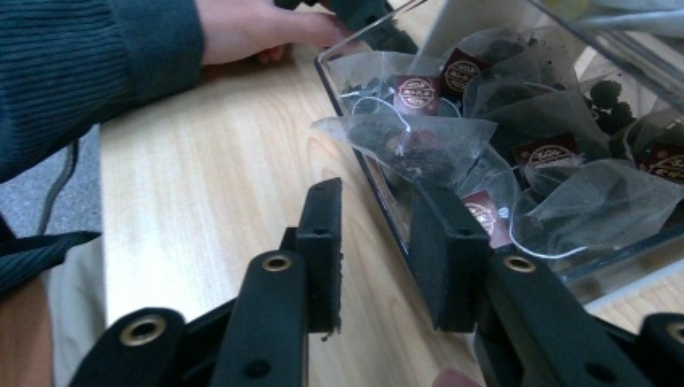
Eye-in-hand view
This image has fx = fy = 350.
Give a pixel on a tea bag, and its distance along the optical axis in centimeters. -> x=407, y=145, 13.9cm
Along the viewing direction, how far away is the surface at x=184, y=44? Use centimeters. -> Maybe 21.5cm.
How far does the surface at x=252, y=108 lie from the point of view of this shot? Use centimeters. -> Estimated at 24.9cm.
